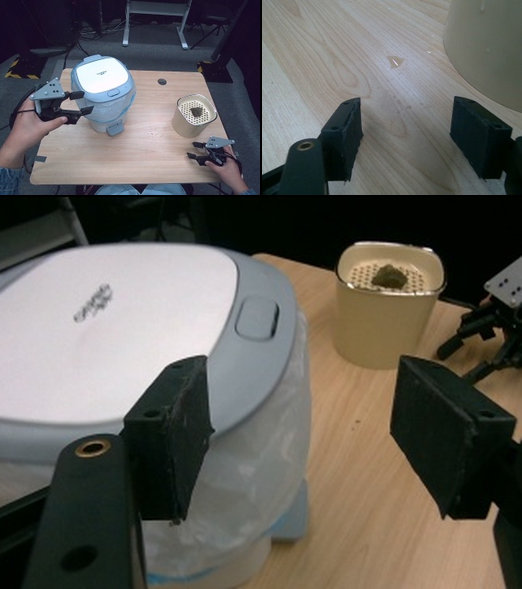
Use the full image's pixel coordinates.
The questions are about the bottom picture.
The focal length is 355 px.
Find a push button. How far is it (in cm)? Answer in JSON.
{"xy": [257, 320], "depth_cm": 19.3}
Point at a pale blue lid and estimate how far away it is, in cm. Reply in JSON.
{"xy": [87, 328], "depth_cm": 18.9}
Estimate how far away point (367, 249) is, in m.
0.53
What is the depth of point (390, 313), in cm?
45.3
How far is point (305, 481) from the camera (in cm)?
37.1
